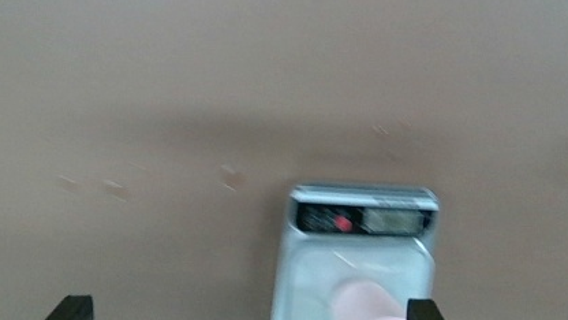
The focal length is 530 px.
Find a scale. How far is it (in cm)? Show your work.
Position in the image: (350, 234)
Edge pixels: (278, 274), (428, 294)
Apparent span = √((428 − 278)² + (294 − 274)²) = 151 px
Physical span ≈ 15.0 cm
Depth = focal length × physical span / apparent span = 530 × 15.0 / 151 = 52.6 cm
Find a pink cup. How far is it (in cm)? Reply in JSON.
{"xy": [367, 316], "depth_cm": 43.9}
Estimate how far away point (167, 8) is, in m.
0.45
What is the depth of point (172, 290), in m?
0.51
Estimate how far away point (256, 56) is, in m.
0.47
